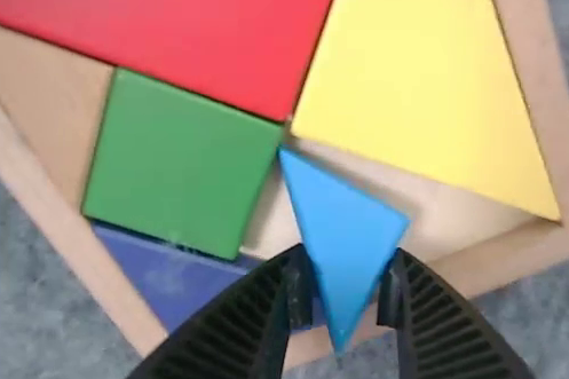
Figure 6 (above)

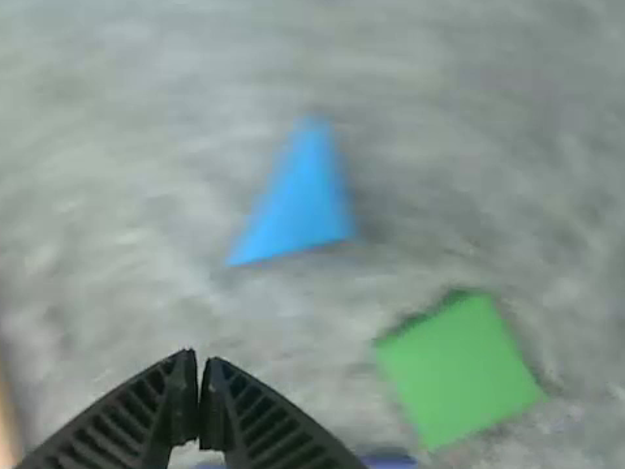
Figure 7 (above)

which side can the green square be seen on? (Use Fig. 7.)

Right

